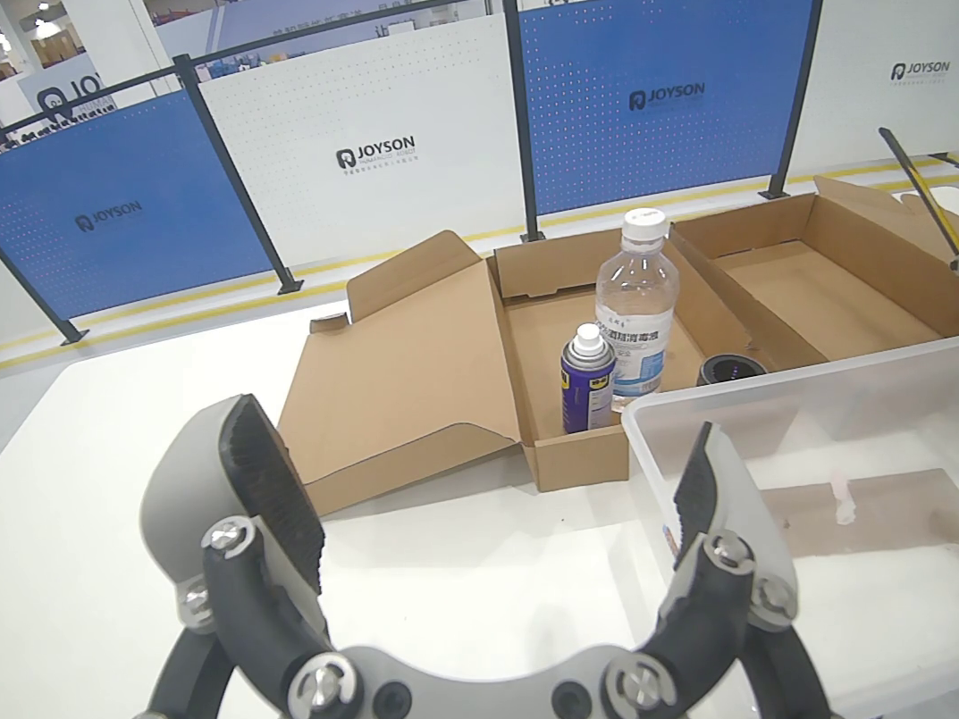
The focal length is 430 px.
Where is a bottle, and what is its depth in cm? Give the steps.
Position in the image: (639, 282)
Opposite edges: (596, 302), (672, 317)
Span in pixels = √((672 − 596)² + (317 − 302)²) = 77 px
True span ≈ 5.9 cm
Depth = focal length × true span ÷ span in pixels = 430 × 5.9 ÷ 77 = 32.9 cm
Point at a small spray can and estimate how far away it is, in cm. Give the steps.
Position in the image: (587, 357)
Opposite edges: (561, 378), (612, 378)
Span in pixels = 612 − 561 = 51 px
True span ≈ 4.0 cm
Depth = focal length × true span ÷ span in pixels = 430 × 4.0 ÷ 51 = 33.7 cm
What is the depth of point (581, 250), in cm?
53.7
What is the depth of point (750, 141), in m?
2.27
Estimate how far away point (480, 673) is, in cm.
28.4
